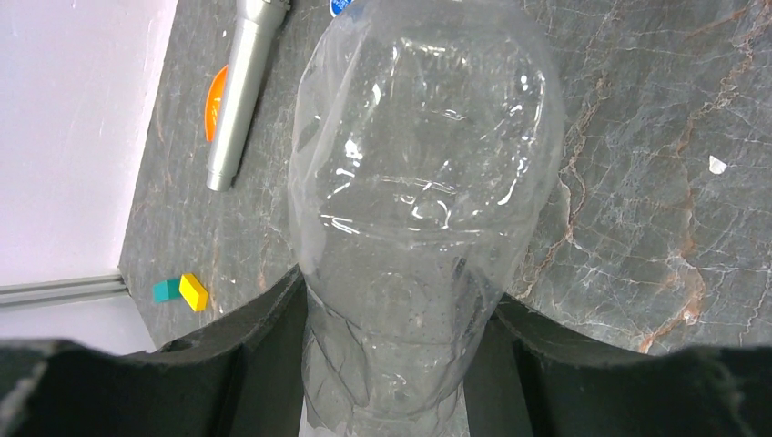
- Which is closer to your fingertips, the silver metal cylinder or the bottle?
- the bottle
